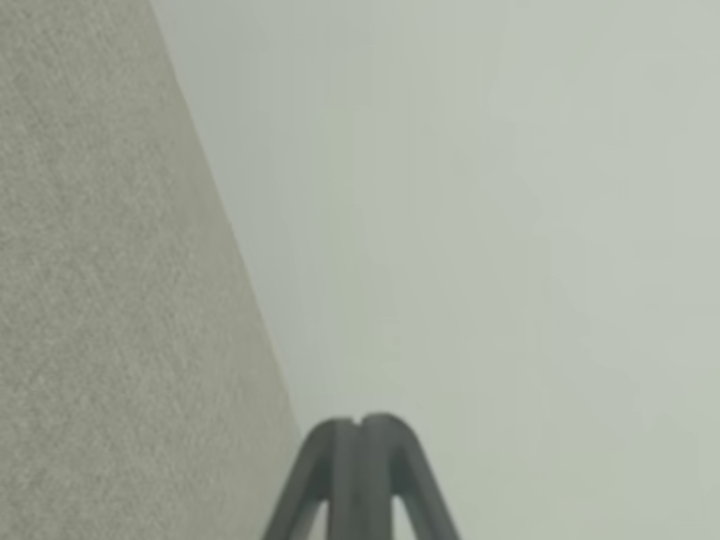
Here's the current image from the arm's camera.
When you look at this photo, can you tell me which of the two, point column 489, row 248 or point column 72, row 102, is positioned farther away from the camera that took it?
point column 489, row 248

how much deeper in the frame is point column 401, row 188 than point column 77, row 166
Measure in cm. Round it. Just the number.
35

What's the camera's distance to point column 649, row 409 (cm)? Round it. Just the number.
72

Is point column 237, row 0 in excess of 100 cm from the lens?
no

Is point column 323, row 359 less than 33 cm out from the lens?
no

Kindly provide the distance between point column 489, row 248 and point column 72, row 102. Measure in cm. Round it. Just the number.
41

